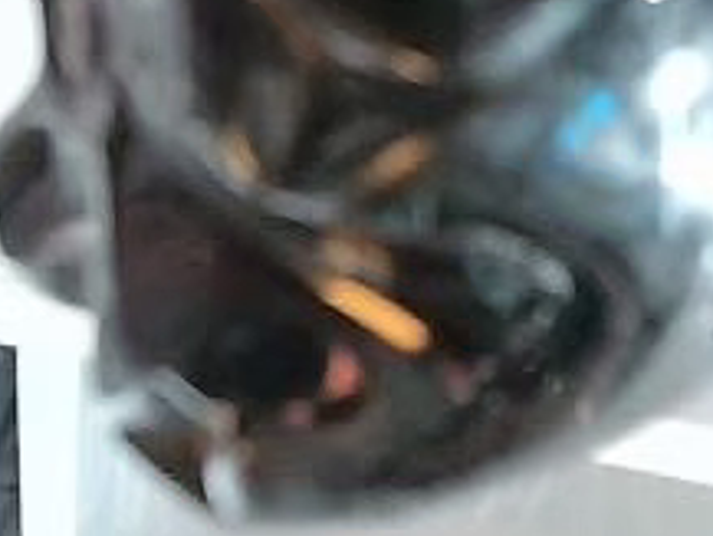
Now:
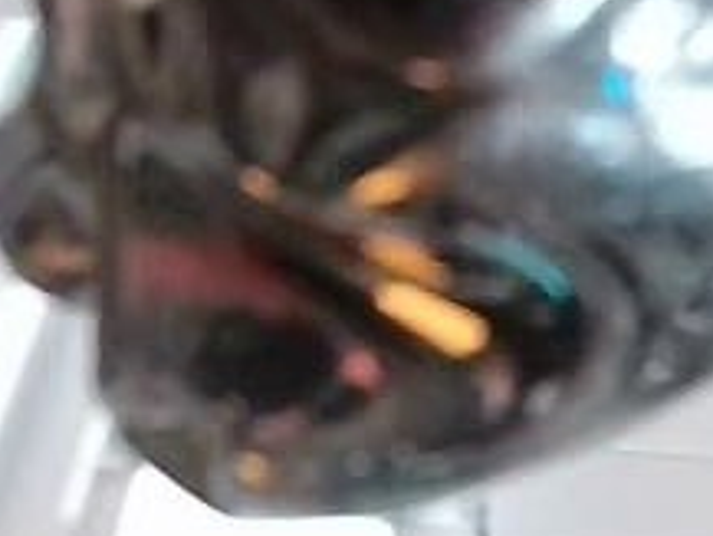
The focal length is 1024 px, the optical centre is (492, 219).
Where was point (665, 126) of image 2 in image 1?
moved
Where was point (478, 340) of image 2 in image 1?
moved
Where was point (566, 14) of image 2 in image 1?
moved
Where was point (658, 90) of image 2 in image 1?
moved
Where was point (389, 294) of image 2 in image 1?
moved
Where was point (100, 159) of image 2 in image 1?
on the gripper
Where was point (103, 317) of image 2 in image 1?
on the gripper
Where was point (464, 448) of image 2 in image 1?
on the gripper
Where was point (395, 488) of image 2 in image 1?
on the gripper
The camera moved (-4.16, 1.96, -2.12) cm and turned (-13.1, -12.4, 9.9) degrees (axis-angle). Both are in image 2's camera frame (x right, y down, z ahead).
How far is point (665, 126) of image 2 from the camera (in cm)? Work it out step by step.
Match in image 1: it moved, so can't triangulate
Estimated depth ≈ 6.7 cm
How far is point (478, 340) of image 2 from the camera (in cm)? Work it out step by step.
Match in image 1: it moved, so can't triangulate
Estimated depth ≈ 6.7 cm
